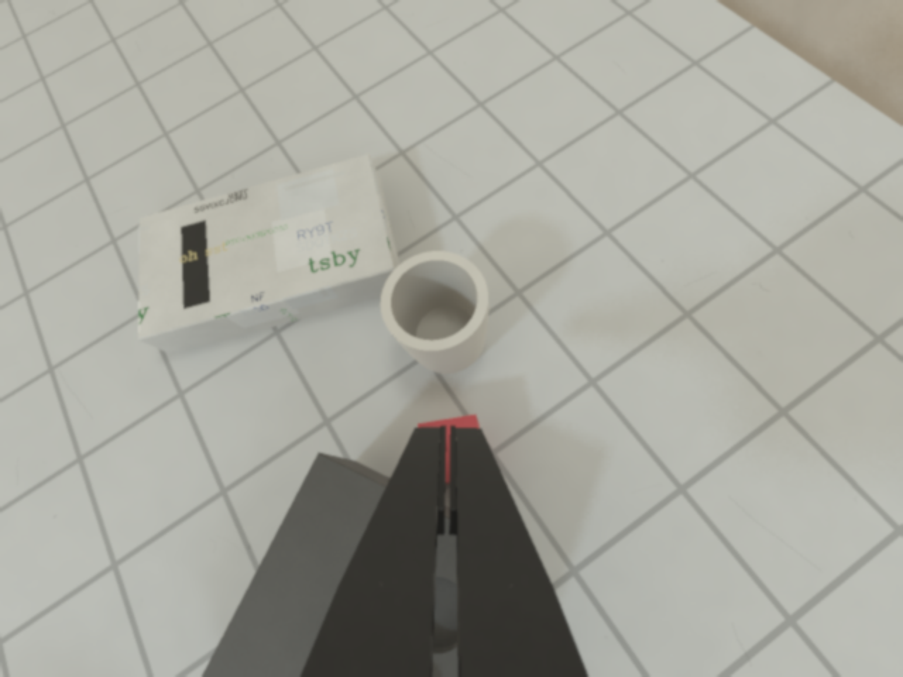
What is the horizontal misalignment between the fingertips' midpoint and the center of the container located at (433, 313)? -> about 6 centimetres
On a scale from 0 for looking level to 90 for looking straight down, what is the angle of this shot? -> about 70 deg
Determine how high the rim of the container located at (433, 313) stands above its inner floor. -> about 4 centimetres
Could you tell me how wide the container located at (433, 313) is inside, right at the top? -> about 4 centimetres
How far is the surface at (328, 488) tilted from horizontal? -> about 0 deg
